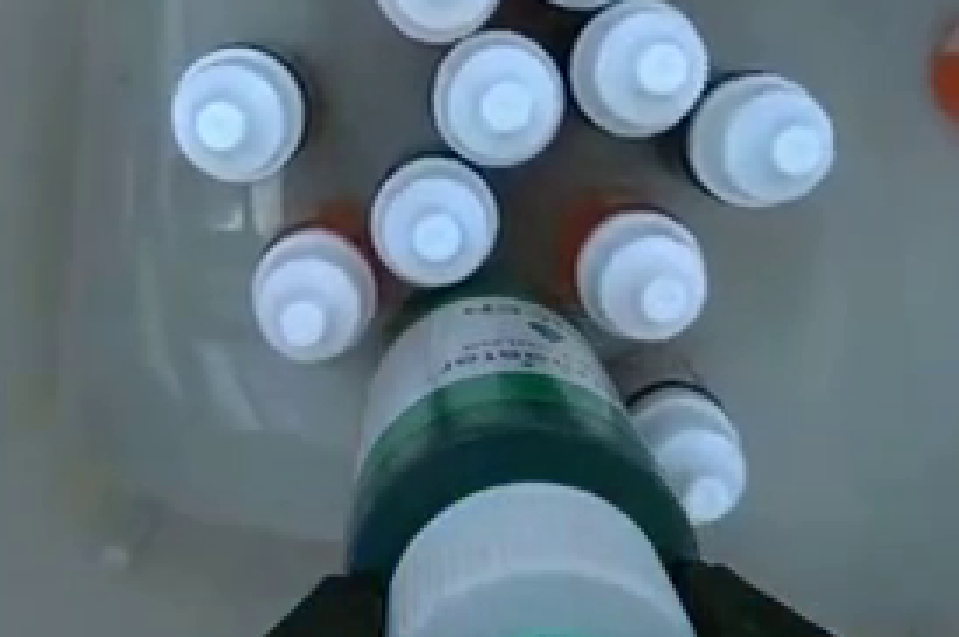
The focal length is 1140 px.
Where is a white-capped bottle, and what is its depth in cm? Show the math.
Position in the image: (502, 99)
Edge pixels: (432, 99), (565, 99)
Size in the image = 565 - 432 = 133 px
Actual size ≈ 1.8 cm
Distance = focal length * actual size / size in the image = 1140 * 1.8 / 133 = 15.4 cm
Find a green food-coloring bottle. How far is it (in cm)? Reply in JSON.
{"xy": [502, 516], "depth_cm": 9.6}
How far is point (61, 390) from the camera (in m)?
0.202
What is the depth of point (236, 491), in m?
0.205
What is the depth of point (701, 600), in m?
0.096
